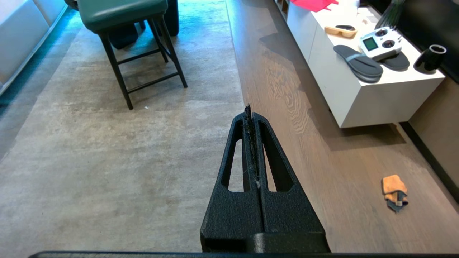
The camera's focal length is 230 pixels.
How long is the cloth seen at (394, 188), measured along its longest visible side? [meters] 0.162 metres
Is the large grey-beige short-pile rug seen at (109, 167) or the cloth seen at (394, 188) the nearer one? the cloth
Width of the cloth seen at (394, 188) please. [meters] 0.102 metres
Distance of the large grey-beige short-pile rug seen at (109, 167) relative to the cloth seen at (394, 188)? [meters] 1.462 metres
